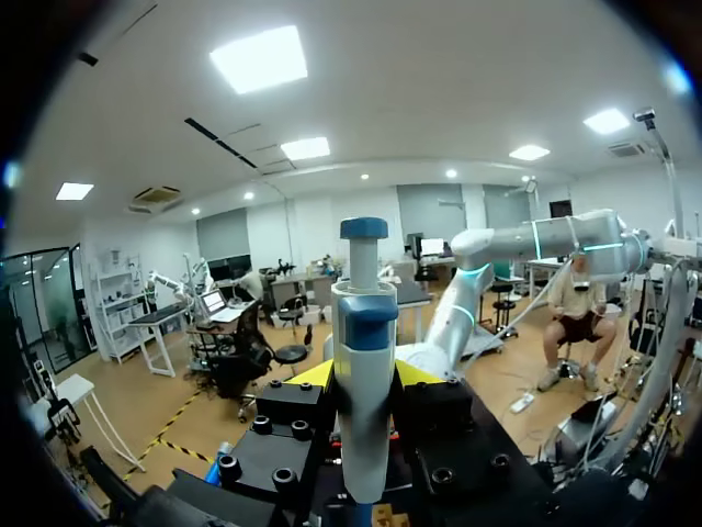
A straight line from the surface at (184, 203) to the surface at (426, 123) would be 4.22 m long.
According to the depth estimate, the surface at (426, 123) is 2.34 m from the camera.
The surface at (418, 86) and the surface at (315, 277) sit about 3.22 m from each other.
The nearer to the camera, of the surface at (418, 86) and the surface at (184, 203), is the surface at (418, 86).
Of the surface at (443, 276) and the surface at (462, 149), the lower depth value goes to the surface at (462, 149).
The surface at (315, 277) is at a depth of 3.91 m.
